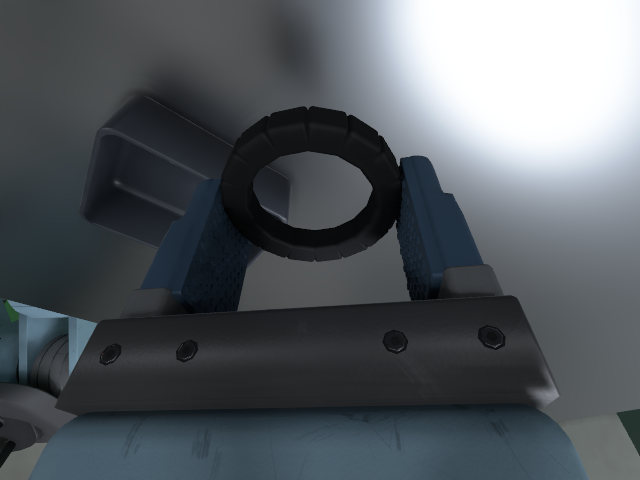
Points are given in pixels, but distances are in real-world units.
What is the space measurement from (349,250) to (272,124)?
0.06m

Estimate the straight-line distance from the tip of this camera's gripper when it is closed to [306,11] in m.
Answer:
0.11

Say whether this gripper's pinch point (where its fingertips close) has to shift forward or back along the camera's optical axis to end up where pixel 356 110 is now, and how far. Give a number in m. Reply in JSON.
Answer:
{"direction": "forward", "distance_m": 0.070}

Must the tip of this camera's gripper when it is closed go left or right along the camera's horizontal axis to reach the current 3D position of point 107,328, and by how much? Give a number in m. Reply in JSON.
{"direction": "left", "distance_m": 0.048}

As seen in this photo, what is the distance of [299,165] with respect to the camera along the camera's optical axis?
233 millimetres

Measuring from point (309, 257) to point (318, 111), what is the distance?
63mm

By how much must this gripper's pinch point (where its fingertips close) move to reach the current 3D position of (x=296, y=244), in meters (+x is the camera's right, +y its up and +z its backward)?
(-0.008, -0.016, -0.003)

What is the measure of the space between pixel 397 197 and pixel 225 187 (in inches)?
2.38

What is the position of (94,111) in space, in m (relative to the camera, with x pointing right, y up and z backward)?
(-0.147, 0.084, -0.205)

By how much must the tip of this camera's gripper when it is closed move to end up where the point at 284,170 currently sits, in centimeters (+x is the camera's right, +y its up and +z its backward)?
(-2.5, 3.8, -10.6)

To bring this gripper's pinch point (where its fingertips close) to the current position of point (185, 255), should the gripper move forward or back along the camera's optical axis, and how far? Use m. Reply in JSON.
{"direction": "back", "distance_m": 0.035}

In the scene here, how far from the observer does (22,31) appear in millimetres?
171

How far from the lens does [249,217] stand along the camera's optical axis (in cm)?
12.0

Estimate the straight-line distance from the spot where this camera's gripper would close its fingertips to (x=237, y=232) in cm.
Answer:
3.5

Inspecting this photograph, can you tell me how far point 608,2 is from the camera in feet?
0.52

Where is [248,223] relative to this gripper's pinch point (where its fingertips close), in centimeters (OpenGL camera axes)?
(-2.6, -0.8, 0.8)

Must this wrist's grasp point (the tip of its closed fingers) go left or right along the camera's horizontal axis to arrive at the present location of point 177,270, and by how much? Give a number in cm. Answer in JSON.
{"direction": "left", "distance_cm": 4.0}

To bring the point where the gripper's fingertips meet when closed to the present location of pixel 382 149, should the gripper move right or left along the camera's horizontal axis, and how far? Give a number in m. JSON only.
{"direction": "right", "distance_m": 0.021}

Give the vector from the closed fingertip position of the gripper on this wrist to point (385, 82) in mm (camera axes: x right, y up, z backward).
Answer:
(41, 80, -57)

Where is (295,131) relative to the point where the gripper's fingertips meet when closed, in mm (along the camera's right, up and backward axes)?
(-6, 18, 38)
